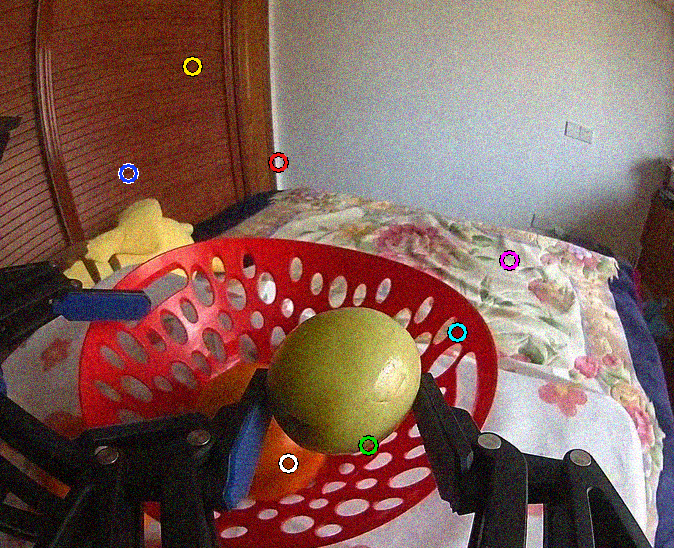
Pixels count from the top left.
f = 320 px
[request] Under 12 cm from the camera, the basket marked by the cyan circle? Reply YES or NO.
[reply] NO
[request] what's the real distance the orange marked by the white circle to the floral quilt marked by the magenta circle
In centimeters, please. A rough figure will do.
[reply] about 100 cm
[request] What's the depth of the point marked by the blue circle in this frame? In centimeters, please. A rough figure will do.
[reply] about 76 cm
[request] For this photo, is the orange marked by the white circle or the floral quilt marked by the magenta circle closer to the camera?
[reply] the orange
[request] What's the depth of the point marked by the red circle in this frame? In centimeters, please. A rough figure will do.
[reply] about 224 cm
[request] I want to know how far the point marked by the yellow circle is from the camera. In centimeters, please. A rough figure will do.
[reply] about 83 cm
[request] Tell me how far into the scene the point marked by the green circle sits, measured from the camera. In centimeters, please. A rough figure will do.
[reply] about 9 cm
